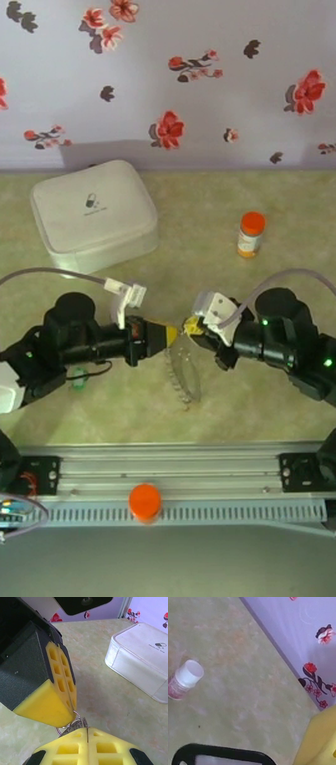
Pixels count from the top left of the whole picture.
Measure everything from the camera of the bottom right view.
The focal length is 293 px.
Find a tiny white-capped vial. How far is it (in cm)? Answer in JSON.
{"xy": [183, 679], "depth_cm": 34.3}
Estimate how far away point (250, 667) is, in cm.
54.3
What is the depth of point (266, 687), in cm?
55.0
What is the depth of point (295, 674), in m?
0.72
